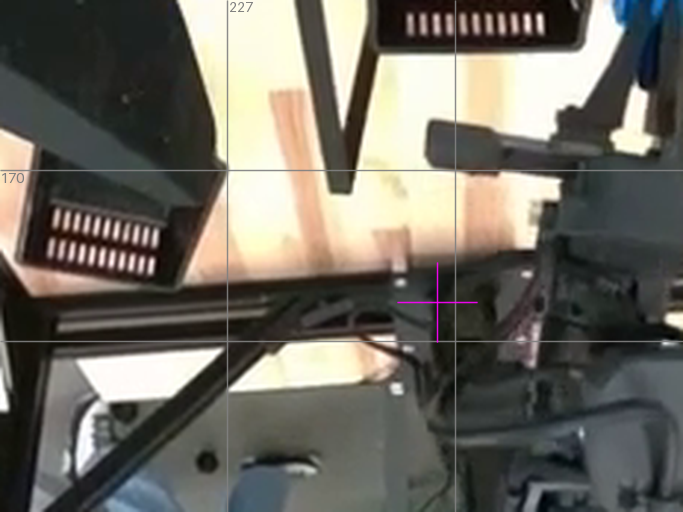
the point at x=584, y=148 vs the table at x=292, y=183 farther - the table at x=292, y=183
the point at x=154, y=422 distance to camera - 30.5 inches
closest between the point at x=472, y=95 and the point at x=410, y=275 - the point at x=472, y=95
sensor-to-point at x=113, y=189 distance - 29.1 inches
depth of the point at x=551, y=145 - 16.4 inches
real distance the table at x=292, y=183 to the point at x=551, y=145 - 13.9 inches
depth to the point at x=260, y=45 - 25.0 inches
